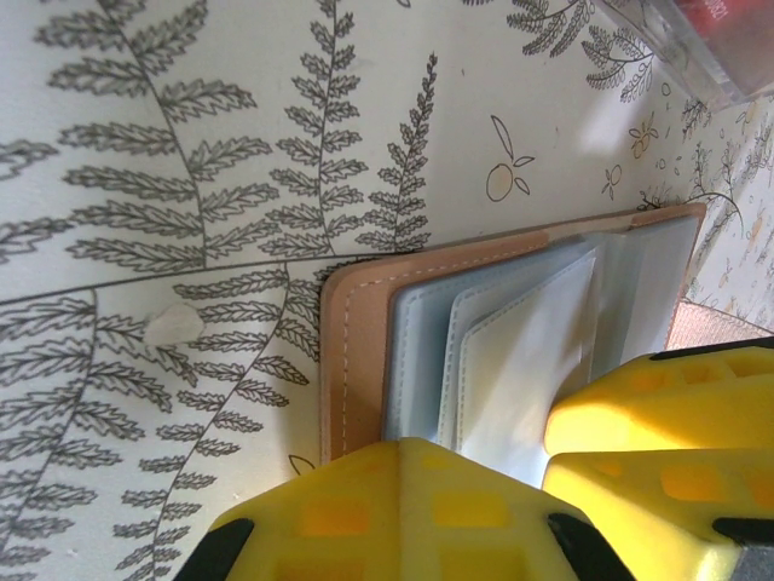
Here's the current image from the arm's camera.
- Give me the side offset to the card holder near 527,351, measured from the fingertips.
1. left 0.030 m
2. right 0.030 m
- 2
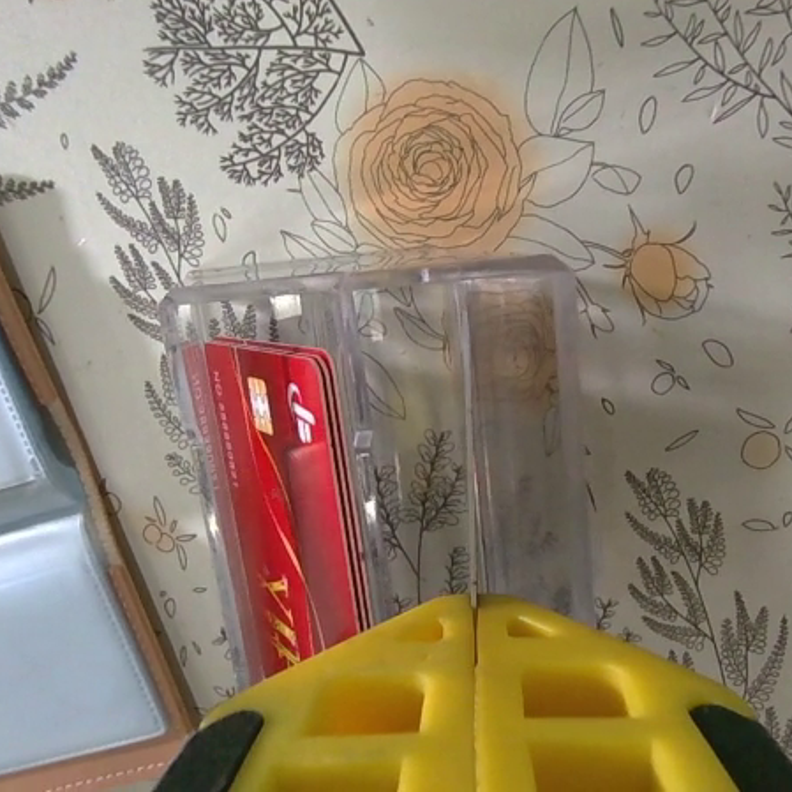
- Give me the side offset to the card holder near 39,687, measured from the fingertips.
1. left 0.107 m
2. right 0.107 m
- 1
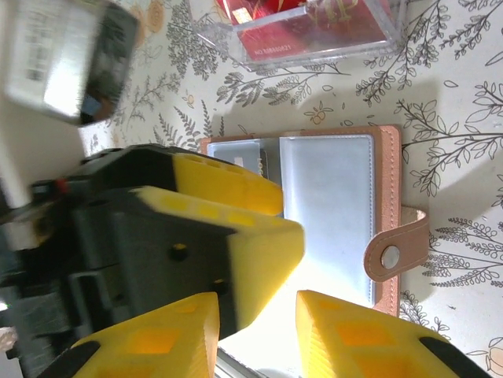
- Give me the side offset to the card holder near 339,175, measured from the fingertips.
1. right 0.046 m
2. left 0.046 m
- 1
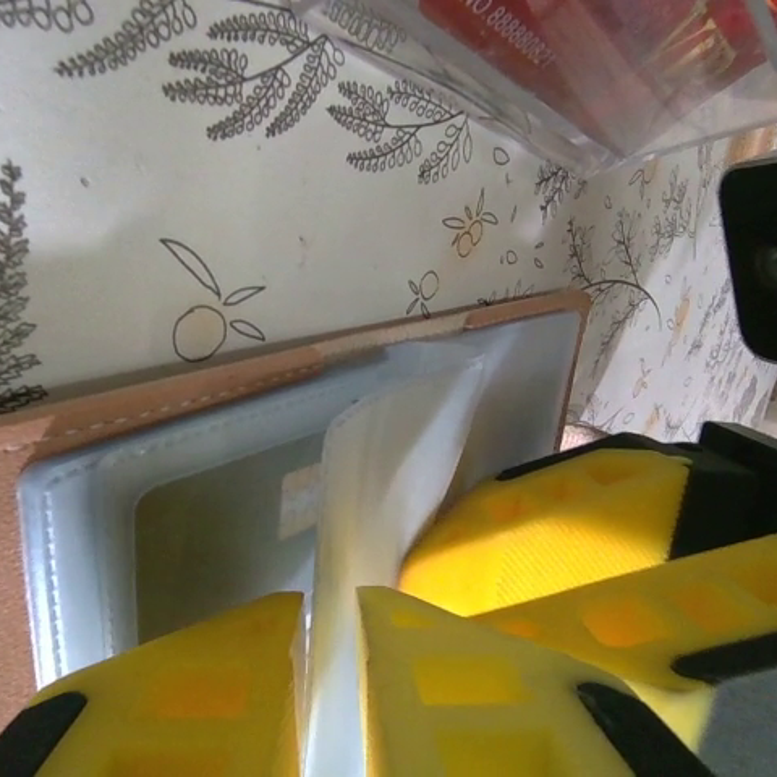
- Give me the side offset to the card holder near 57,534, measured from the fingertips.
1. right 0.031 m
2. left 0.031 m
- 2
